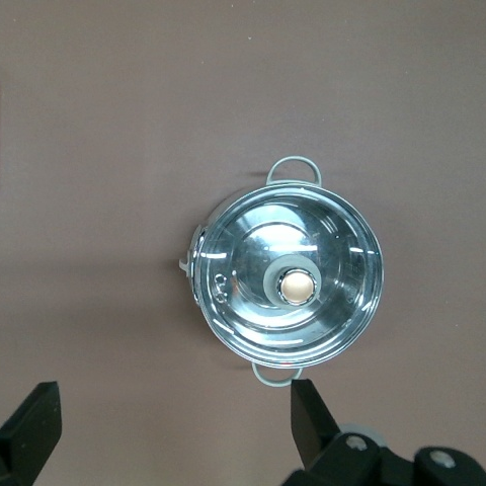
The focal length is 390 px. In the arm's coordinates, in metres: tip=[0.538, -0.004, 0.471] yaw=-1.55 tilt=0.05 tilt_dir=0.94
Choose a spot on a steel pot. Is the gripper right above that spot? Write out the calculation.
Steel pot: pixel (284, 270)
Spot straight below the gripper: (202, 267)
Gap right in the picture ≈ 0.097 m
Gap up in the picture ≈ 0.003 m
Picture right, in the arm's axes = (cos(yaw), sin(yaw)) = (cos(-1.55), sin(-1.55)) = (0.021, -1.000)
Picture up, in the arm's axes = (-sin(yaw), cos(yaw)) = (1.000, 0.021)
Move = gap right × picture right + gap up × picture up = 0.097 × (0.021, -1.000) + 0.003 × (1.000, 0.021) = (0.005, -0.097) m
New position = tip + move = (0.538, -0.004) + (0.005, -0.097) = (0.543, -0.101) m
Length of the move = √(0.005² + (-0.097)²) = 0.097 m
Lined up (within 0.02 m)? 0.097 ≥ 0.02, so no
